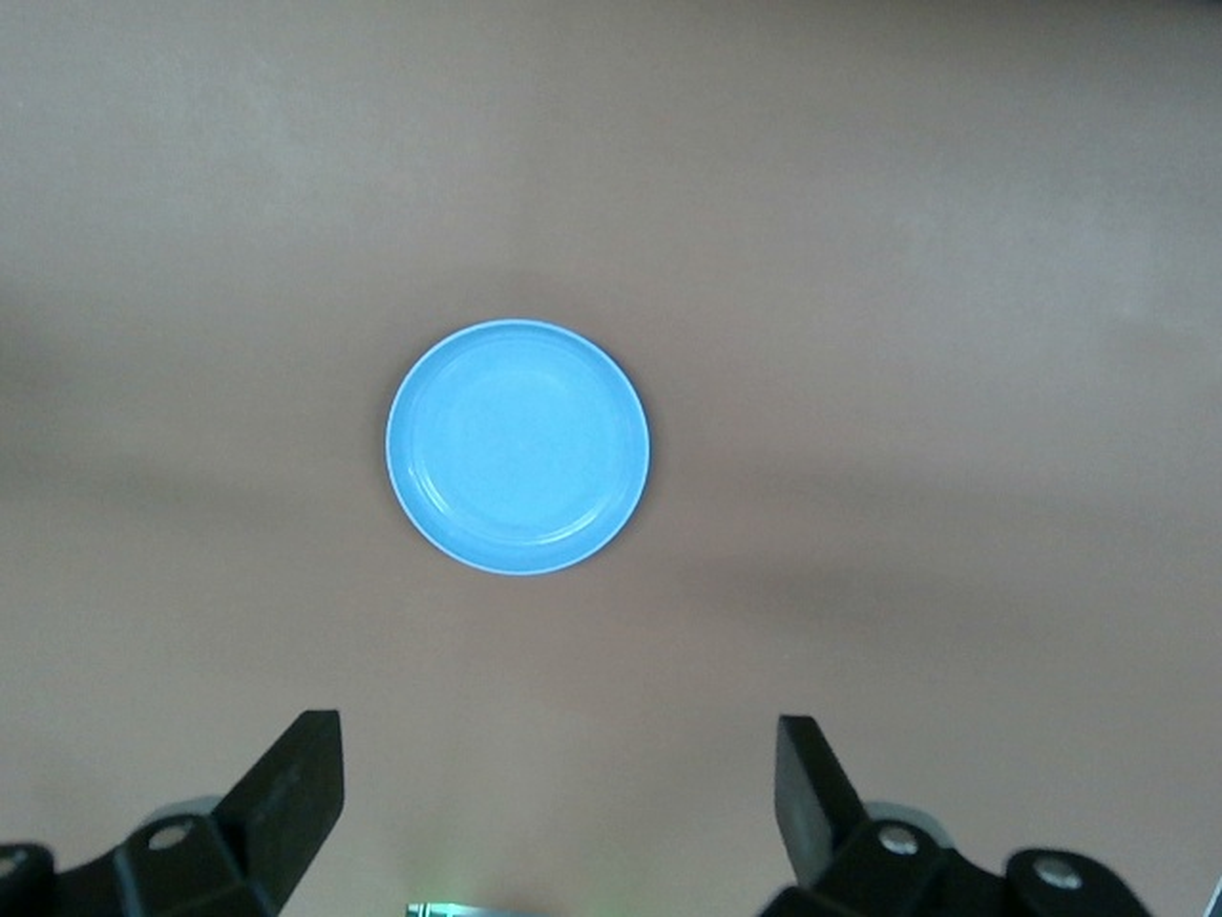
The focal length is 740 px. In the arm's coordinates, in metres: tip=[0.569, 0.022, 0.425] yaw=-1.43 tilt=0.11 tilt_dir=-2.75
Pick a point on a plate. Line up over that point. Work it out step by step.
Plate: pixel (516, 428)
Going straight down, the gripper lands at: (581, 422)
Offset right in the picture ≈ -0.050 m
Offset up in the picture ≈ -0.005 m
Picture right, in the arm's axes = (cos(yaw), sin(yaw)) = (cos(-1.43), sin(-1.43)) = (0.140, -0.990)
Picture up, in the arm's axes = (-sin(yaw), cos(yaw)) = (0.990, 0.140)
Move = offset right × picture right + offset up × picture up = -0.050 × (0.140, -0.990) + (-0.005) × (0.990, 0.140) = (-0.012, 0.049) m
New position = tip + move = (0.569, 0.022) + (-0.012, 0.049) = (0.557, 0.071) m
Length of the move = √((-0.012)² + 0.049²) = 0.050 m
Lined up to begin with (within 0.02 m)? 0.050 ≥ 0.02, so no
